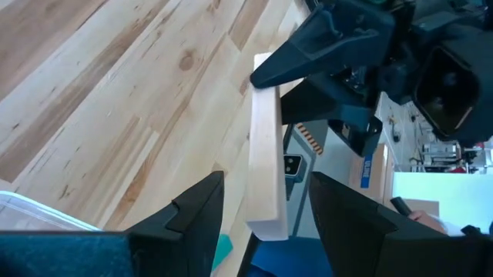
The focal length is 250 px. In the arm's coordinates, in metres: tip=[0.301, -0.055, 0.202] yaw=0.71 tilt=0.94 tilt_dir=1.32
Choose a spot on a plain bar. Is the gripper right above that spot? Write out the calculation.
Plain bar: pixel (263, 157)
Going straight down, the gripper lands at: (264, 184)
Gap right in the picture ≈ 0.008 m
Gap up in the picture ≈ 0.012 m
Picture right, in the arm's axes = (cos(yaw), sin(yaw)) = (cos(0.71), sin(0.71)) = (0.758, 0.652)
Picture up, in the arm's axes = (-sin(yaw), cos(yaw)) = (-0.652, 0.758)
Move = gap right × picture right + gap up × picture up = 0.008 × (0.758, 0.652) + 0.012 × (-0.652, 0.758) = (-0.002, 0.014) m
Target = tip + move = (0.301, -0.055) + (-0.002, 0.014) = (0.299, -0.041) m
Length of the move = √((-0.002)² + 0.014²) = 0.014 m
Lined up (within 0.02 m)? 0.014 < 0.02, so yes
